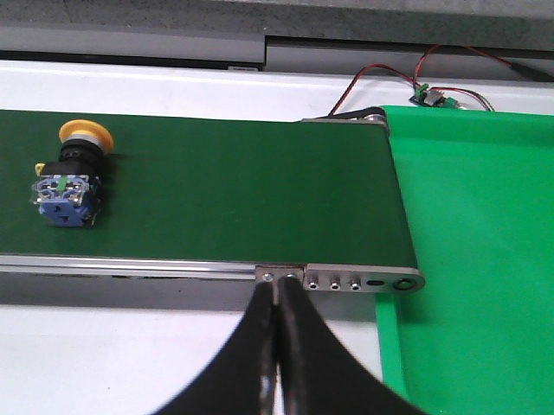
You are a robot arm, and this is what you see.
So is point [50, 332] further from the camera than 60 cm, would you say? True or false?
False.

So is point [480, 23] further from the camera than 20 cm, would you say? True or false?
True.

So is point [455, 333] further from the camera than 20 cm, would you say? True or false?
True.

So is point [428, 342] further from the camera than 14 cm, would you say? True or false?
True.

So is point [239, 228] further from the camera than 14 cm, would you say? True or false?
True.

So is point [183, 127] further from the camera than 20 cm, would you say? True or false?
True.

